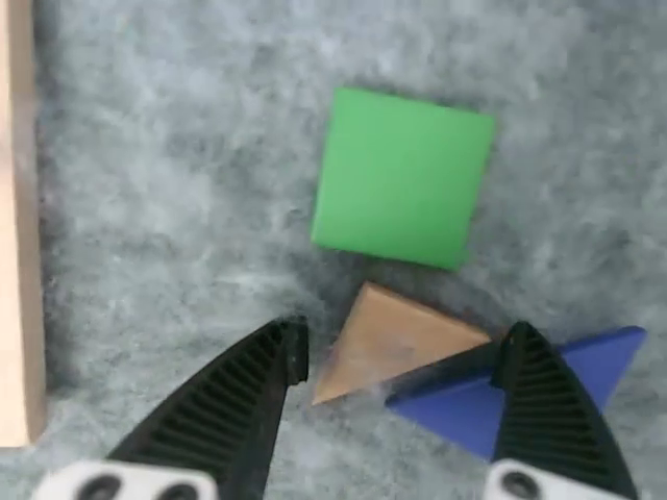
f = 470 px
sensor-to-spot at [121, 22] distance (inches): 4
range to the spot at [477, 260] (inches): 5
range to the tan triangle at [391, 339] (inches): 5
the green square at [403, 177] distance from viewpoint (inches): 4
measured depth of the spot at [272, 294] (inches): 5
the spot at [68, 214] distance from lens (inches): 4
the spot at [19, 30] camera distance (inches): 4
